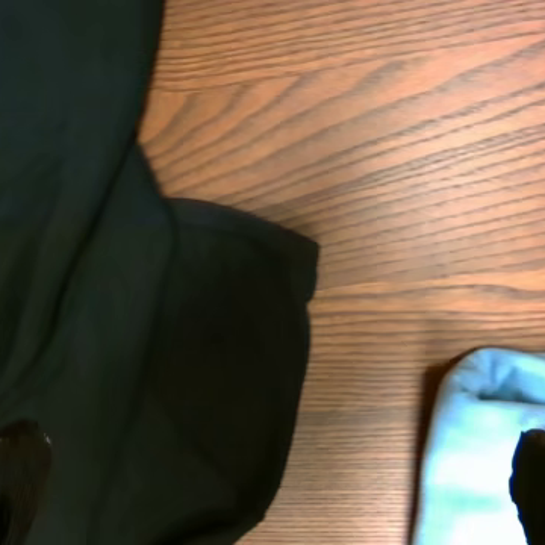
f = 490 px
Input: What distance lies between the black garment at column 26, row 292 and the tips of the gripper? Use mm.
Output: 237
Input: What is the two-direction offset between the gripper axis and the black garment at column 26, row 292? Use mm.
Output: left by 146 / down by 61
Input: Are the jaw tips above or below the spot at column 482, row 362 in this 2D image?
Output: below
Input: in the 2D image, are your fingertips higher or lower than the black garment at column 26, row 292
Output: lower
